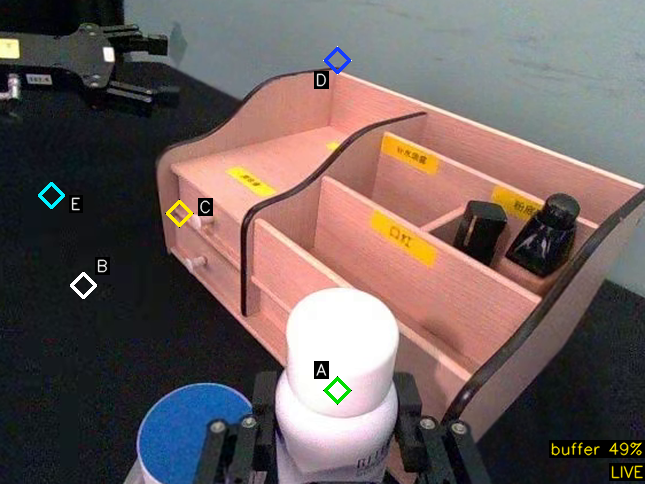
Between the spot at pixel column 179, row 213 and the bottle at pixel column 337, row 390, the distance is 27.4 cm.
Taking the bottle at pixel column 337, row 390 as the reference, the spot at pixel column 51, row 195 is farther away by 32.6 cm.
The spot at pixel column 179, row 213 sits 36.2 cm from the camera.
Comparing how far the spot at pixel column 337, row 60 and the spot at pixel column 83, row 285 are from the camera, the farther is the spot at pixel column 337, row 60.
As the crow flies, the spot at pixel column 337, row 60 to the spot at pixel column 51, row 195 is 36.8 cm.
